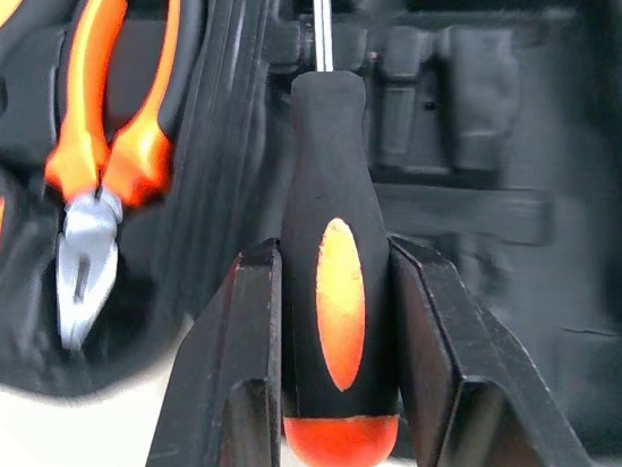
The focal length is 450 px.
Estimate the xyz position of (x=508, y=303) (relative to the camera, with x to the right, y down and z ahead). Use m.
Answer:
(0.054, 0.019, 0.125)

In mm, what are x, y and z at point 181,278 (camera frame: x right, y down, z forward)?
(-34, 12, 118)

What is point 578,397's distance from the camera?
11.7 cm

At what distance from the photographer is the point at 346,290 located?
7.7 centimetres

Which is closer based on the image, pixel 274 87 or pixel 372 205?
pixel 372 205

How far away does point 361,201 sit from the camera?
82 mm

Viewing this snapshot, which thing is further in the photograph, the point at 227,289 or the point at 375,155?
the point at 375,155

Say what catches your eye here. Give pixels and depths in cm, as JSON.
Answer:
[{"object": "screwdriver", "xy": [332, 298], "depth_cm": 7.6}, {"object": "pliers", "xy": [104, 173], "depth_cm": 12.9}]

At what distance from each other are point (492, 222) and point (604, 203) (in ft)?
0.10

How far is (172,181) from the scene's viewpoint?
0.13 m

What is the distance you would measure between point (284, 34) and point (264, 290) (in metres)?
0.10

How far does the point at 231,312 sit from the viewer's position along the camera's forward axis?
0.07 meters

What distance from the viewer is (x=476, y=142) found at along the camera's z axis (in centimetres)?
13.0

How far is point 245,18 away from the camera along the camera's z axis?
13.6 centimetres

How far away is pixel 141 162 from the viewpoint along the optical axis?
126mm

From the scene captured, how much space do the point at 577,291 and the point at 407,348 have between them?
77 millimetres

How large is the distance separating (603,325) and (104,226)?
13.9 centimetres

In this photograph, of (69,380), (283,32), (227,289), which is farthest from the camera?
(283,32)
